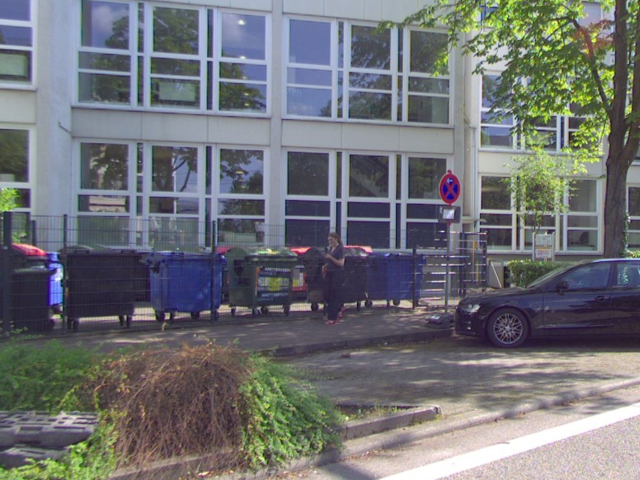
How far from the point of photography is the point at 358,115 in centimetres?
2021

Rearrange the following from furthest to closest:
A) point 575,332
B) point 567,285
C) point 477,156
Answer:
point 477,156 > point 567,285 > point 575,332

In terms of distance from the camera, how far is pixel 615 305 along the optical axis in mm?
9364

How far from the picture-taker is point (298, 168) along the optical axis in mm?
22372

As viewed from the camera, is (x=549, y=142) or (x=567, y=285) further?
(x=549, y=142)

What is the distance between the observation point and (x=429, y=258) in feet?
59.8

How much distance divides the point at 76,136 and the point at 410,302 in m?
9.84

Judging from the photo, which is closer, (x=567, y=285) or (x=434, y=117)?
(x=567, y=285)

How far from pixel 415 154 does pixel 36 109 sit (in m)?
9.93

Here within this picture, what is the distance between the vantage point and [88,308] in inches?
426

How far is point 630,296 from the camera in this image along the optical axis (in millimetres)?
9304

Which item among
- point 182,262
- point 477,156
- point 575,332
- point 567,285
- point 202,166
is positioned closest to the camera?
point 575,332

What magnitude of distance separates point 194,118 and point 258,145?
1.83 meters

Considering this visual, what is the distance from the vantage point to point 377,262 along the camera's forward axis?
14.6m

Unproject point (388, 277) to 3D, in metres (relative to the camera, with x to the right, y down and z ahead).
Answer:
(1.63, 0.85, 14.40)

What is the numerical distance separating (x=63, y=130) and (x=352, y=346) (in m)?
10.5

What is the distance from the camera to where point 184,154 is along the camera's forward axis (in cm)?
2052

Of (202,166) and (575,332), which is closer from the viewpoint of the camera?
(575,332)

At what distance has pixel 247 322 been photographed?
482 inches

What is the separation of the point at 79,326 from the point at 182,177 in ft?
38.2

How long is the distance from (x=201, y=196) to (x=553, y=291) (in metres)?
10.9

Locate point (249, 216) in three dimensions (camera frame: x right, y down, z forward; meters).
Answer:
(-1.93, -0.64, 17.81)

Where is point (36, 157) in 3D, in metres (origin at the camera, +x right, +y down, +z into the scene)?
(-6.64, -1.89, 15.56)
